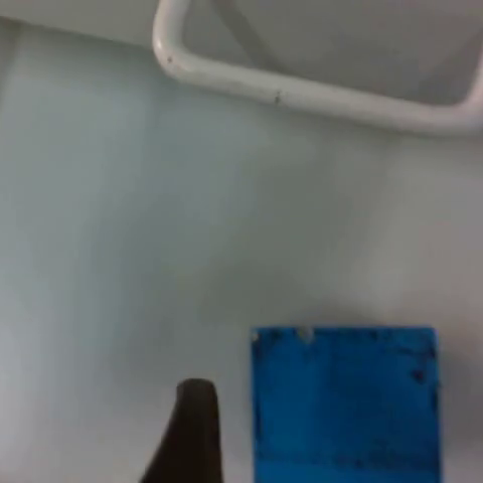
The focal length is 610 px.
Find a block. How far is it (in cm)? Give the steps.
Location: (346, 403)
Edge pixels: (253, 405), (438, 405)
Size in pixels = 438 − 253 = 185 px
True size ≈ 4.9 cm
Depth = focal length × true size ÷ size in pixels = 610 × 4.9 ÷ 185 = 16.2 cm
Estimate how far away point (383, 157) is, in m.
0.237
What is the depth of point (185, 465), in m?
0.086
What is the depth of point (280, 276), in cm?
23.9
